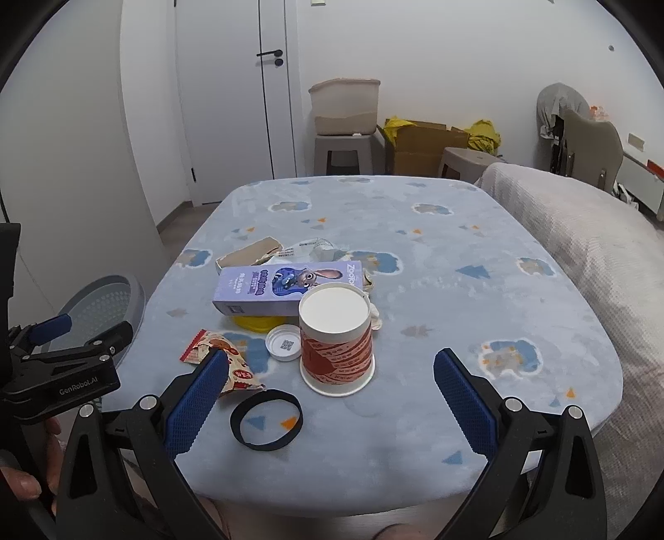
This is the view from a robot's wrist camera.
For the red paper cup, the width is 5.2 cm.
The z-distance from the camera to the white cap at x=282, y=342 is 25.4 cm.
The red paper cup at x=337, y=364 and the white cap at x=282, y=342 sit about 9.0 cm from each other.
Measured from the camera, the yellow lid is 26.1 cm away.
